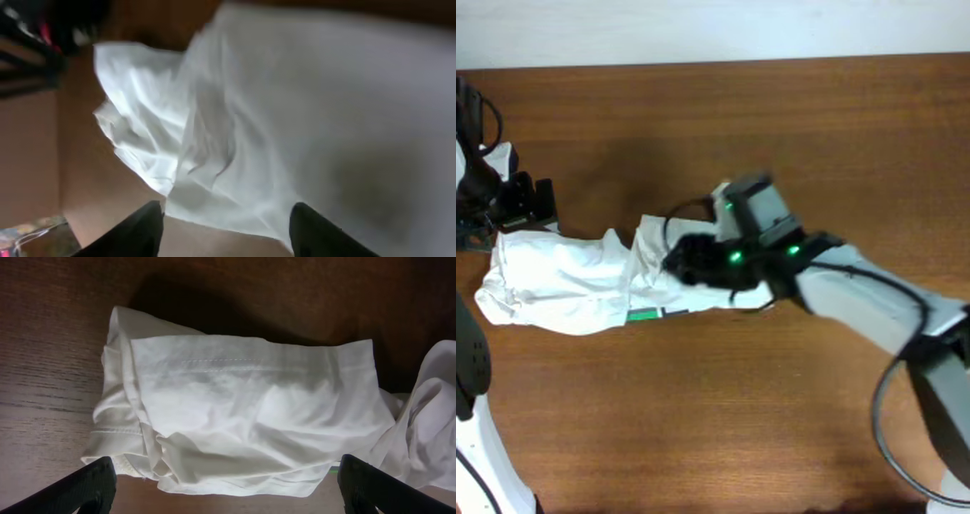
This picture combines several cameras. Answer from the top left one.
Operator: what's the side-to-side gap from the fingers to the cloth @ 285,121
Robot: About 4.1 cm right.
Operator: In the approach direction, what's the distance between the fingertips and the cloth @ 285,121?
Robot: Roughly 7.7 cm.
